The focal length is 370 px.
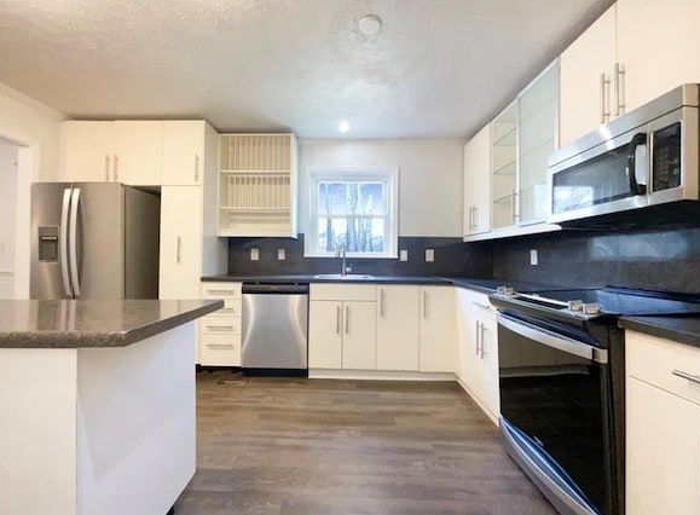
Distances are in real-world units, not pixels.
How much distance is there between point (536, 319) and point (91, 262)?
318cm

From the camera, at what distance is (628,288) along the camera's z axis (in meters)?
2.07

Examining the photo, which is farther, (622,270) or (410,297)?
(410,297)

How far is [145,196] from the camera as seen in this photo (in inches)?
131

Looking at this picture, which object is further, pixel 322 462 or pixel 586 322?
pixel 322 462

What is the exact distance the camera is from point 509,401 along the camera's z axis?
2034 mm

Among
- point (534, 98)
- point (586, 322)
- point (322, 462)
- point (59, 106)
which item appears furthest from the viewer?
point (59, 106)

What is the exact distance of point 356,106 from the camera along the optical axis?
3013 mm

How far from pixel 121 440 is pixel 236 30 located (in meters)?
2.01

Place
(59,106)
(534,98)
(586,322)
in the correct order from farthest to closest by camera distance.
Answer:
(59,106) → (534,98) → (586,322)

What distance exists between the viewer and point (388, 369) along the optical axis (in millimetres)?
3238

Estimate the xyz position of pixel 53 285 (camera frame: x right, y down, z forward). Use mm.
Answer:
(-2381, 229, 2897)

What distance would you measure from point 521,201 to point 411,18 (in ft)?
4.55

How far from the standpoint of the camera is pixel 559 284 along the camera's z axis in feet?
8.87

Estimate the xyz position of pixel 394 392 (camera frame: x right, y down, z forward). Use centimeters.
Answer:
(36, 109, 300)

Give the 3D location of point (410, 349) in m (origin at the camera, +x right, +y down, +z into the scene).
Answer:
(0.52, 0.80, 3.24)

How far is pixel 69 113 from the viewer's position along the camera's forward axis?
3.16 metres

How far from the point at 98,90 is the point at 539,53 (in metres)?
3.07

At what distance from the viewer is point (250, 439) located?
2175 millimetres

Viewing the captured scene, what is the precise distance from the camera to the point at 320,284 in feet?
10.7

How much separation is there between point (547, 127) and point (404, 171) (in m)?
1.69

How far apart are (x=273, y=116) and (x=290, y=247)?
1.31m

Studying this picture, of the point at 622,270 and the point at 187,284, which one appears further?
the point at 187,284
